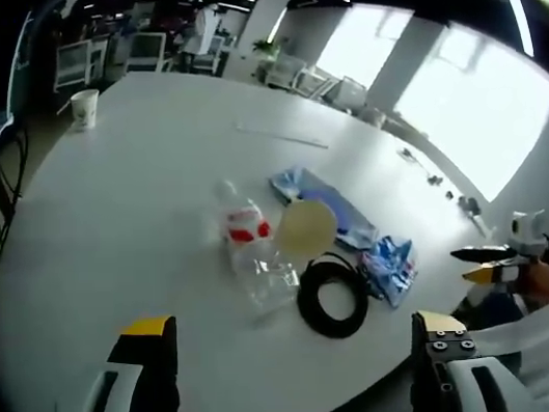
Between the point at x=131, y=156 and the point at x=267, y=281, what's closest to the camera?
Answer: point at x=267, y=281
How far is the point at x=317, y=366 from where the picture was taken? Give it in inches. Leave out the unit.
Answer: 7.5
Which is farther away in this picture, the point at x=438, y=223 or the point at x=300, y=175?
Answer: point at x=438, y=223
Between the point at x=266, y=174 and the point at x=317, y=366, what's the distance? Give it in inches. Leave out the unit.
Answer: 13.3
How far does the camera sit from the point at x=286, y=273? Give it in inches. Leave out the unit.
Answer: 10.1
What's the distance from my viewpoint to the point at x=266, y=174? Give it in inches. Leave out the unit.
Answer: 16.7
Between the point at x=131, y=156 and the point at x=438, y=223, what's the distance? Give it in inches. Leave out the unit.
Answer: 35.1
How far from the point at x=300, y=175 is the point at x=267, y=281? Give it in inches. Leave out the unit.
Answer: 9.8
